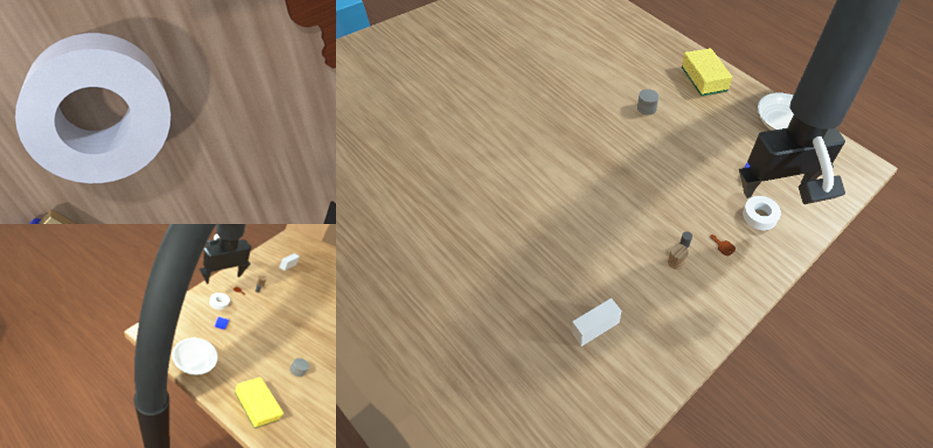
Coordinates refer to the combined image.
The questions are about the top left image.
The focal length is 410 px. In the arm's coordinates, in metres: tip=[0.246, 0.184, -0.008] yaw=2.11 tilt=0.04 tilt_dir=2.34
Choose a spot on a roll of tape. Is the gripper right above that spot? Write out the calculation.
Roll of tape: at (80, 144)
Going straight down, the gripper lands at: (108, 72)
Gap right in the picture ≈ -0.011 m
Gap up in the picture ≈ -0.028 m
Picture right, in the arm's axes = (cos(yaw), sin(yaw)) = (cos(2.11), sin(2.11)) = (-0.513, 0.858)
Picture up, in the arm's axes = (-sin(yaw), cos(yaw)) = (-0.858, -0.513)
Move = gap right × picture right + gap up × picture up = -0.011 × (-0.513, 0.858) + (-0.028) × (-0.858, -0.513) = (0.030, 0.005) m
Target = tip + move = (0.246, 0.184) + (0.030, 0.005) = (0.276, 0.189) m
Length of the move = √(0.030² + 0.005²) = 0.030 m
Lined up (within 0.02 m)? 0.030 ≥ 0.02, so no
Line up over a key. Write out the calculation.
Key: at (314, 9)
Going straight down, the gripper lands at: (108, 72)
Gap right in the picture ≈ 0.084 m
Gap up in the picture ≈ 0.028 m
Picture right, in the arm's axes = (cos(yaw), sin(yaw)) = (cos(2.11), sin(2.11)) = (-0.513, 0.858)
Picture up, in the arm's axes = (-sin(yaw), cos(yaw)) = (-0.858, -0.513)
Move = gap right × picture right + gap up × picture up = 0.084 × (-0.513, 0.858) + 0.028 × (-0.858, -0.513) = (-0.067, 0.058) m
Target = tip + move = (0.246, 0.184) + (-0.067, 0.058) = (0.179, 0.242) m
Length of the move = √((-0.067)² + 0.058²) = 0.089 m
Lined up already (within 0.02 m)? 0.089 ≥ 0.02, so no
